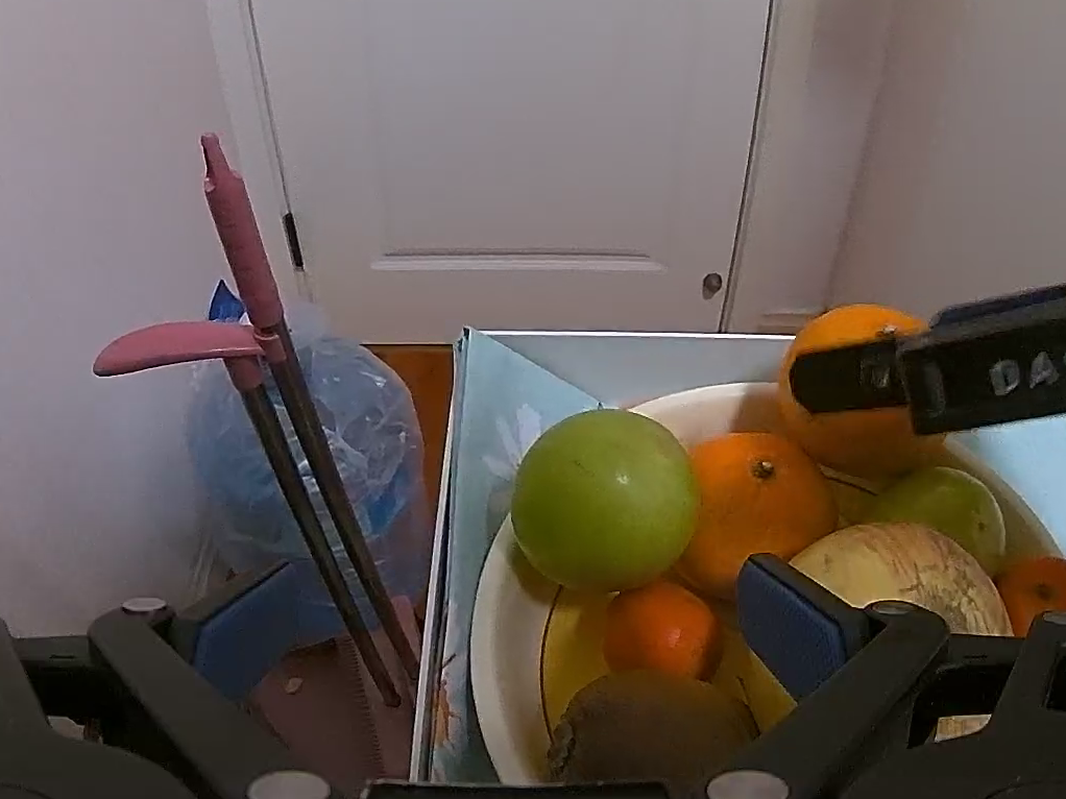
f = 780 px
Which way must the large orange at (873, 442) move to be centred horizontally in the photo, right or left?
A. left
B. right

A.

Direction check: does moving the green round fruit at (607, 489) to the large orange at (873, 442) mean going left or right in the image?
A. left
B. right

B.

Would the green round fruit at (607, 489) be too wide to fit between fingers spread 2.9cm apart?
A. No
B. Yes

B.

